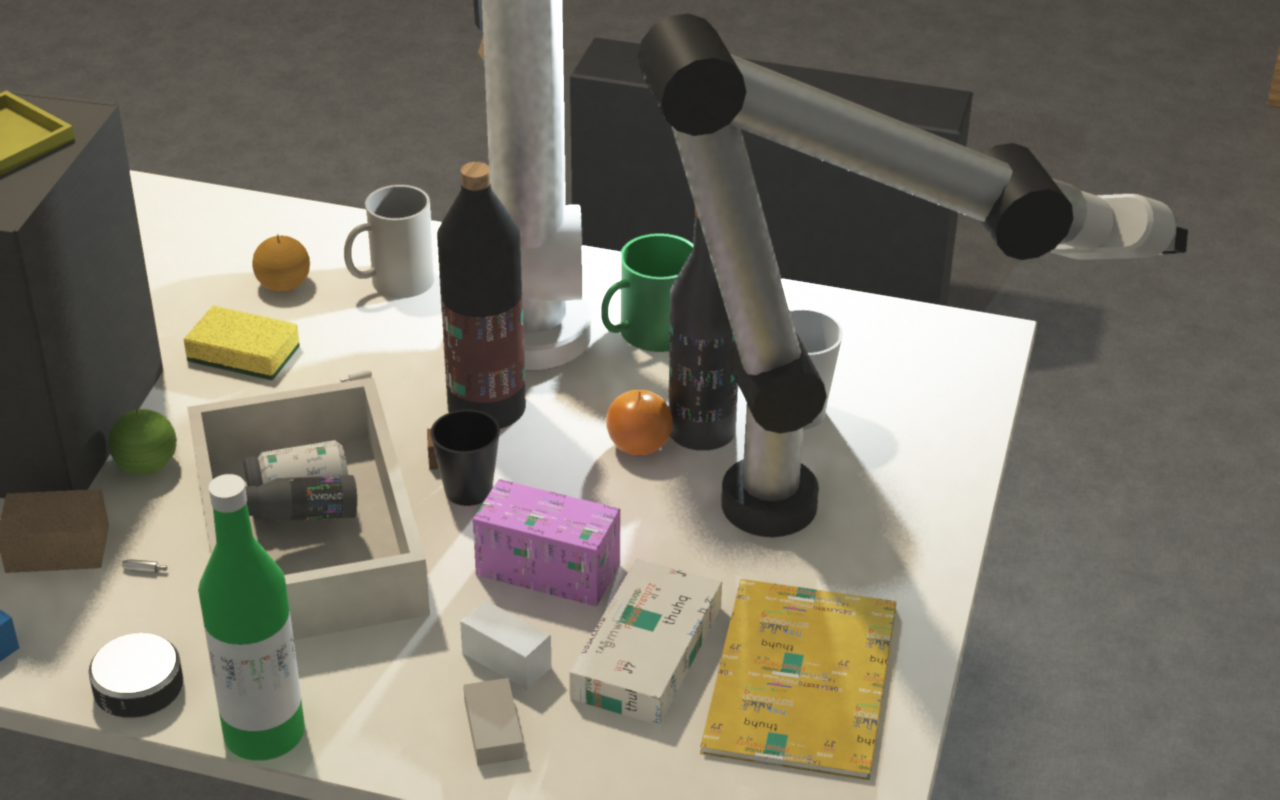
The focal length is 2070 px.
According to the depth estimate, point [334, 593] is 2.0 m from the camera.
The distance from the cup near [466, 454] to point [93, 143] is 0.5 m.
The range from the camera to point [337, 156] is 4.3 m.
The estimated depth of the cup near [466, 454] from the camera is 2.1 m.
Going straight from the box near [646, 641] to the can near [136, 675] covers 0.5 m.
